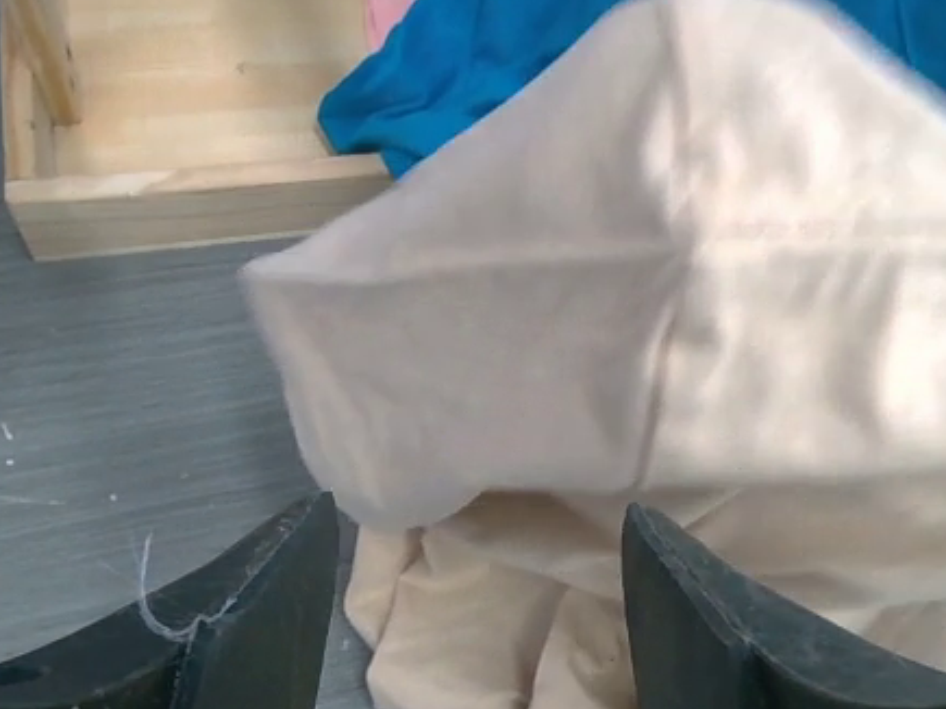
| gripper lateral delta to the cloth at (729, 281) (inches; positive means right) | 1.9 |
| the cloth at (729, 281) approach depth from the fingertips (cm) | 4.1 |
